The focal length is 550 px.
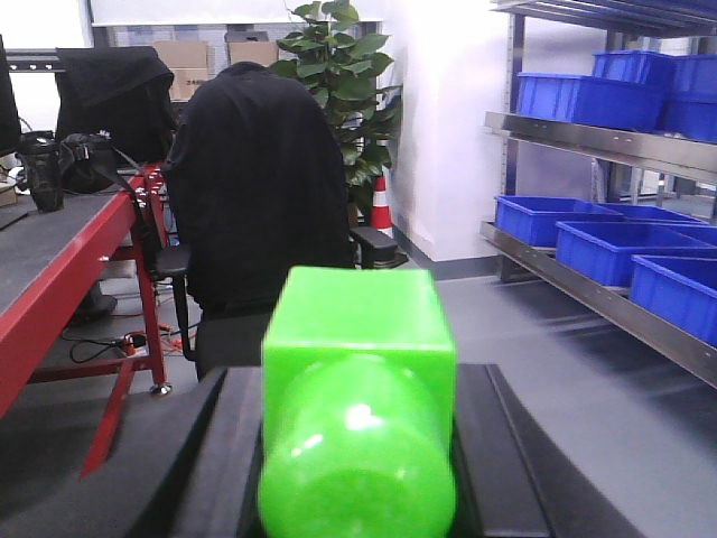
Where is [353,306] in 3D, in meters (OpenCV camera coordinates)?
(0.001, 0.011, 0.098)

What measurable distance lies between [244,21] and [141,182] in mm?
1763

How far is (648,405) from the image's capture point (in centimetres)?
190.6

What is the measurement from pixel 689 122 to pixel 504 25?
0.896 metres

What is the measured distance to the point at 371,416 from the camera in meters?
0.076

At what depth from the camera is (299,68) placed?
9.377 ft

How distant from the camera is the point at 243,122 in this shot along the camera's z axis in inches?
65.88

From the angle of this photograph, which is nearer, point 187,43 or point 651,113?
point 651,113

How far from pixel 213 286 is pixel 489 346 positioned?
3.811 ft

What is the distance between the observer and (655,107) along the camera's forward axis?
2.106m

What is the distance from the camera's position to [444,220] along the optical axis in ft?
9.104

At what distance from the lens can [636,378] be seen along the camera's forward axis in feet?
6.727

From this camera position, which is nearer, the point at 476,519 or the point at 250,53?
the point at 476,519

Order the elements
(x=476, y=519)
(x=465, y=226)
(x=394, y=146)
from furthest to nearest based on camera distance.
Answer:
(x=394, y=146), (x=465, y=226), (x=476, y=519)

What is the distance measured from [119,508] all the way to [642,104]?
2.348 meters

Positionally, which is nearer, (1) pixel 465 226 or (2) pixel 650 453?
(2) pixel 650 453

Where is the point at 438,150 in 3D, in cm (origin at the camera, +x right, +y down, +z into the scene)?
(42.0, -44.4, 266.2)

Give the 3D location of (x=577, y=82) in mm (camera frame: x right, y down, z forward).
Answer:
(780, -556, 1950)

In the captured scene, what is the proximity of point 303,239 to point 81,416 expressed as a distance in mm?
957

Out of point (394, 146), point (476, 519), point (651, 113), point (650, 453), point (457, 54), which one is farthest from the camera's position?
point (394, 146)

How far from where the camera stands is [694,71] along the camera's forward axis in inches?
81.40

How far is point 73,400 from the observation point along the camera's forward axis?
195.9 centimetres

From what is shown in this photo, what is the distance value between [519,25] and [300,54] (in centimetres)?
109.7
